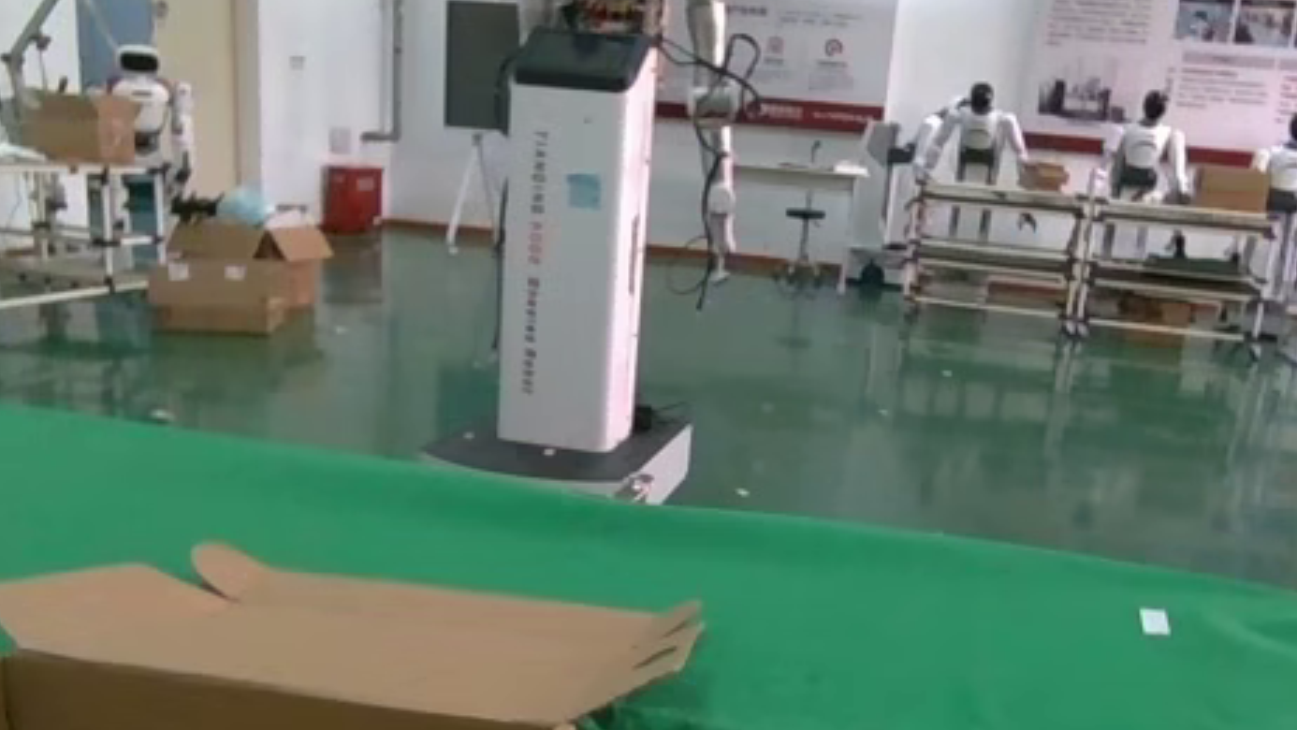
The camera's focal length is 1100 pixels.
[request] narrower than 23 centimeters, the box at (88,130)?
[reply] Nope
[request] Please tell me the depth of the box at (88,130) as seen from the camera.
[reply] 180.5 inches
